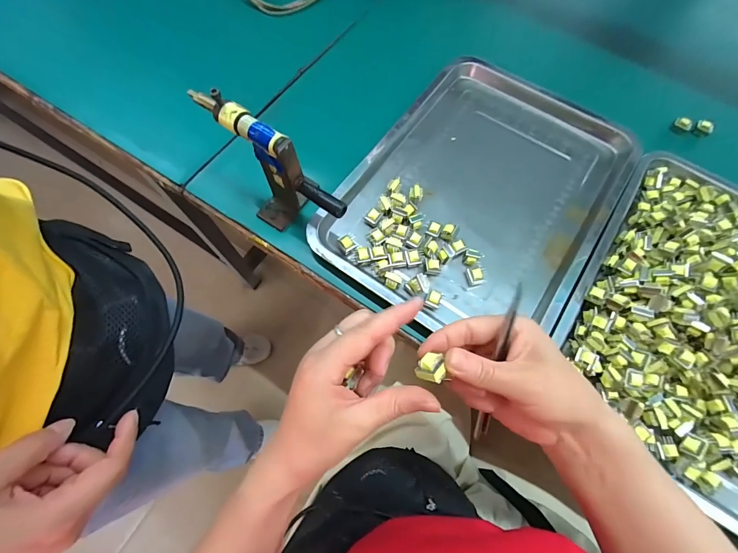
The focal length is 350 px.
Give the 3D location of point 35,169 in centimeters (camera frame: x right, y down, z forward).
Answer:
(-133.5, -43.0, 138.9)

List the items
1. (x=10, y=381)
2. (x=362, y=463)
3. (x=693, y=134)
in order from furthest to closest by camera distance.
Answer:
1. (x=693, y=134)
2. (x=362, y=463)
3. (x=10, y=381)

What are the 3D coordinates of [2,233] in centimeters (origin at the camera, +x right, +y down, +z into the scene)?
(-26.7, -3.1, 25.2)

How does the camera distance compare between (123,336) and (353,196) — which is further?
(353,196)

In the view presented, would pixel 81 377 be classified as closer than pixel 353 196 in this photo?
Yes

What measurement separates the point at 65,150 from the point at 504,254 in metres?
1.53

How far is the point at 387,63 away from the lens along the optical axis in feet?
2.19

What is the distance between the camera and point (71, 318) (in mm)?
291

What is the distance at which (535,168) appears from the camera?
1.555 ft

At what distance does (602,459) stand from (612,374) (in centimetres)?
14.2

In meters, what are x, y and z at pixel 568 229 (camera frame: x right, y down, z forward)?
(0.251, -0.060, 0.437)

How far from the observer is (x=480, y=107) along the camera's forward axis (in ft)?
1.65

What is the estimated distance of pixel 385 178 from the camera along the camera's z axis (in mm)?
458

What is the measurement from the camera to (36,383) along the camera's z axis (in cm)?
26.0

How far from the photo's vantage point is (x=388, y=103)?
70.7 centimetres

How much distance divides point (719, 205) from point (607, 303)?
0.21m

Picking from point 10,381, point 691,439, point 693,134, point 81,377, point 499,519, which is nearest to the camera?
point 10,381

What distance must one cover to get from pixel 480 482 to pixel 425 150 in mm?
475

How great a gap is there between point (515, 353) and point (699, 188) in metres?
0.40

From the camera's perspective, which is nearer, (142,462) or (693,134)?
(142,462)

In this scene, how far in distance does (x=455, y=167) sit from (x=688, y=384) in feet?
1.17

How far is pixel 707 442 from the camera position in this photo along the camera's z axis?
32.6 centimetres

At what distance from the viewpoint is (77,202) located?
59.83 inches
